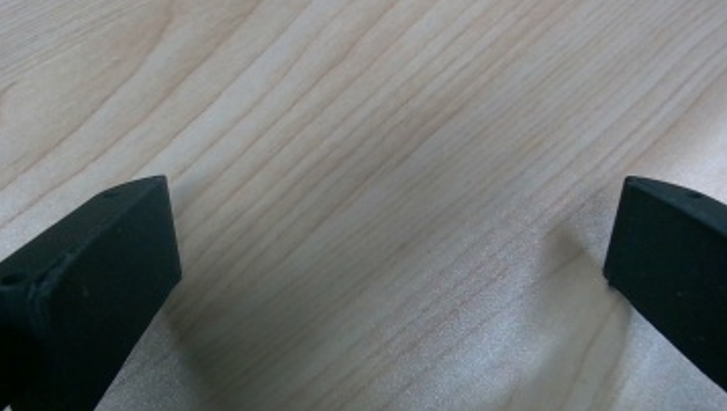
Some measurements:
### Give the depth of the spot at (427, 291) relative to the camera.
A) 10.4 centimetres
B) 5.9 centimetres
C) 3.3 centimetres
A) 10.4 centimetres

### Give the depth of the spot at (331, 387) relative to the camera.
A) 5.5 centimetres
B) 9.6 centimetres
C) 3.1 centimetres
B) 9.6 centimetres

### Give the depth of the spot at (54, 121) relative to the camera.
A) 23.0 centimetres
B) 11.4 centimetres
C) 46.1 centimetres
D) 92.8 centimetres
B) 11.4 centimetres

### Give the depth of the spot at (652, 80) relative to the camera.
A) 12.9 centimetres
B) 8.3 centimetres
A) 12.9 centimetres

